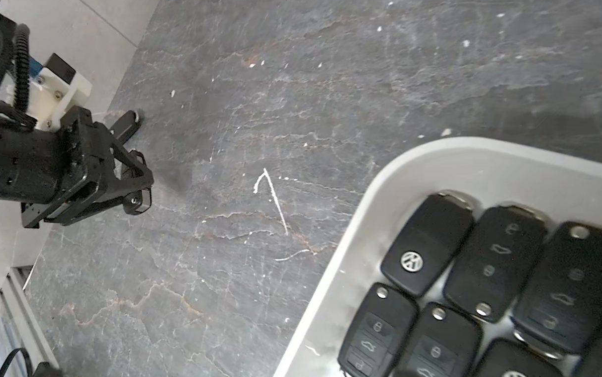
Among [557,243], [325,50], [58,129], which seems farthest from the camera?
[325,50]

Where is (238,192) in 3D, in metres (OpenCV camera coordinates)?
(-0.068, 0.004, 0.342)

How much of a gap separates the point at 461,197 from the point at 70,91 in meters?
0.34

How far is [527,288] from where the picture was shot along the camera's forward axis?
21.8 centimetres

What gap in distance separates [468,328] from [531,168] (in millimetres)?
91

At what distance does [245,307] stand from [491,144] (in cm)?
21.9

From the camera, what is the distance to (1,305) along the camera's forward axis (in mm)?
484

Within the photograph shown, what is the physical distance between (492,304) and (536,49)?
0.549 feet

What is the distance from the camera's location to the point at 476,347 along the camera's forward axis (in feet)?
0.72

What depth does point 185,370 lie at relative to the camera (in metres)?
0.31

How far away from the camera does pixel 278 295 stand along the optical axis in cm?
29.3

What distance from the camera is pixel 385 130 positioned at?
0.30 meters

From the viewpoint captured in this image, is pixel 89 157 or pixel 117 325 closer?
pixel 89 157

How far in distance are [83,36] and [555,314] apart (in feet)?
2.13

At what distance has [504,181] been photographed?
0.724ft

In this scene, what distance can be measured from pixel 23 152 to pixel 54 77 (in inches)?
3.90

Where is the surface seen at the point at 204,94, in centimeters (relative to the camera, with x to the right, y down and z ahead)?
(-12.4, -11.1, 40.9)

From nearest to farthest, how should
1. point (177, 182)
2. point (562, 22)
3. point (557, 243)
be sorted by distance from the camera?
1. point (557, 243)
2. point (562, 22)
3. point (177, 182)

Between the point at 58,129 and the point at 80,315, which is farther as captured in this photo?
the point at 80,315

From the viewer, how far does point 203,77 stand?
16.46 inches

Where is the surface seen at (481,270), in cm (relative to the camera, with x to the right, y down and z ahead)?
(10.3, 4.6, 22.6)

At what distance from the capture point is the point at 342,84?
328mm

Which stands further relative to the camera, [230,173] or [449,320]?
[230,173]
